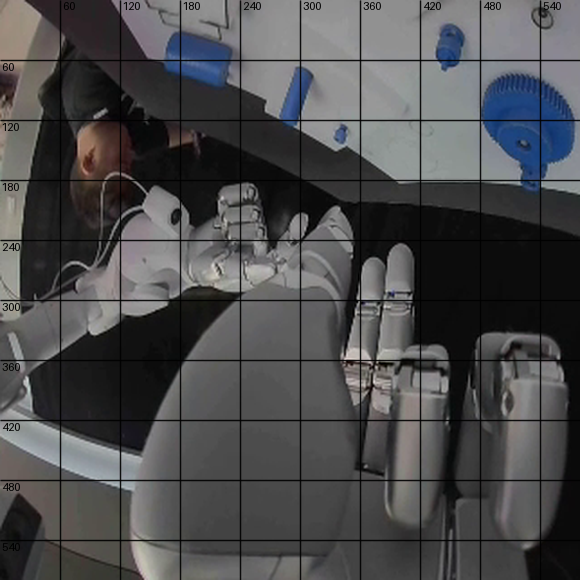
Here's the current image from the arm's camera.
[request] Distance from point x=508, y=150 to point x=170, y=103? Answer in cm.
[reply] Taking depth into account, point x=170, y=103 and point x=508, y=150 are 57.4 centimetres apart.
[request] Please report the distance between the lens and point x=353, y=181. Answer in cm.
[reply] Point x=353, y=181 sits 50.5 centimetres from the camera.
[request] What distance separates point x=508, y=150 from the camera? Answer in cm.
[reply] The picture puts point x=508, y=150 at a depth of 10.6 centimetres.
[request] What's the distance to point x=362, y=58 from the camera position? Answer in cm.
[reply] Along the camera's viewing axis, point x=362, y=58 is 14.4 centimetres out.
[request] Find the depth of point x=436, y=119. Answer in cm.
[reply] From the lens, point x=436, y=119 is about 16.1 centimetres away.
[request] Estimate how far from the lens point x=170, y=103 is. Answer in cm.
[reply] The distance from the camera to point x=170, y=103 comes out to 43.9 centimetres.
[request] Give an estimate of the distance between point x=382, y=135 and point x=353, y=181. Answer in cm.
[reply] Going straight from point x=382, y=135 to point x=353, y=181 covers 27.0 centimetres.
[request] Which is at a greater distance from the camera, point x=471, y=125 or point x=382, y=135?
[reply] In terms of distance to the camera, between point x=471, y=125 and point x=382, y=135 the larger belongs to point x=382, y=135.
